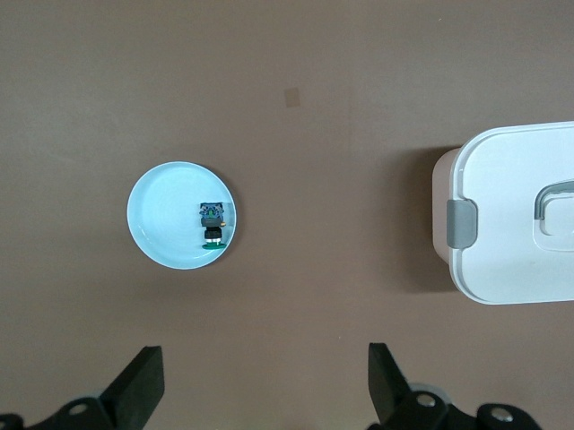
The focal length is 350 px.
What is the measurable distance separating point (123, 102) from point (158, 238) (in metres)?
0.23

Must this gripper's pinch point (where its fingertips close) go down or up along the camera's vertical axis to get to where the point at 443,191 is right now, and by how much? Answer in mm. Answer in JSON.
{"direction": "up", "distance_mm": 102}

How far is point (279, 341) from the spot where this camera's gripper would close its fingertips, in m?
0.51

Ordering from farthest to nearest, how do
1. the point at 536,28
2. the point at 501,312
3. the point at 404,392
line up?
the point at 501,312
the point at 536,28
the point at 404,392

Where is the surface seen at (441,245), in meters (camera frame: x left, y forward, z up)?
(-0.227, 0.518, -0.039)

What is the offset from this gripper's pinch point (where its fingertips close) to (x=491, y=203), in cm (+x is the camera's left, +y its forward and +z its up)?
(-27.1, 28.1, 8.2)

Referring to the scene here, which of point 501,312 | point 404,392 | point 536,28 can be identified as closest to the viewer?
point 404,392

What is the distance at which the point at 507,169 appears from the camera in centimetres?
43.8

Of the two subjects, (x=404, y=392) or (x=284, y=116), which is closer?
(x=404, y=392)

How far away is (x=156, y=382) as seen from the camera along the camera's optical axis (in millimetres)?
144

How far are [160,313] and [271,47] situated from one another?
503 mm

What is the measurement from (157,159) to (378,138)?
37.5 centimetres

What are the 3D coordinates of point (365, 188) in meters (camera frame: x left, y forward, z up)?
(-0.129, 0.595, 0.052)

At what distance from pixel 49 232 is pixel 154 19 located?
1.333 feet

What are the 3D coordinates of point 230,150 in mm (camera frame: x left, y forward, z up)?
(99, 585, 116)

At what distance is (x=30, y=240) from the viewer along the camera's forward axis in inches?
24.09

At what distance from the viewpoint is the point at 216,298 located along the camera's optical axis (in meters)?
0.63

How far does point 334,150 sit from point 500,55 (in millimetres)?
306

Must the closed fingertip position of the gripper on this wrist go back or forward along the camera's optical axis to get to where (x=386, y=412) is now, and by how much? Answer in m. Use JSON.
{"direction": "back", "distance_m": 0.046}

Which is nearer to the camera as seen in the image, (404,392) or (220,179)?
(404,392)

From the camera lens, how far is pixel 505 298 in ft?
1.53

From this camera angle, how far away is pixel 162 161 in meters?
0.59

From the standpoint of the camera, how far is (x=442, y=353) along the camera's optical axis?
64.7 centimetres

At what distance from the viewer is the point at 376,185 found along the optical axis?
595 mm

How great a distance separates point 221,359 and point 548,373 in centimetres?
61.7

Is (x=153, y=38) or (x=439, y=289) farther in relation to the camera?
(x=439, y=289)

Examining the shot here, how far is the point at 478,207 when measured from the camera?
17.56 inches
